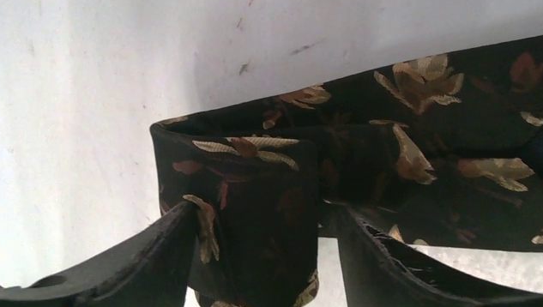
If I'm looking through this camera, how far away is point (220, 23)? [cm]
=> approximately 18.4 centimetres
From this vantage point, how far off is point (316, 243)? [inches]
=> approximately 5.2 inches
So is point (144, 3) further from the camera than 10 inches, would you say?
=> no
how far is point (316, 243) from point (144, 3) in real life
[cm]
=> approximately 16.0 centimetres
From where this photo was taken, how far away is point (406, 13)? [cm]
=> approximately 14.5 centimetres
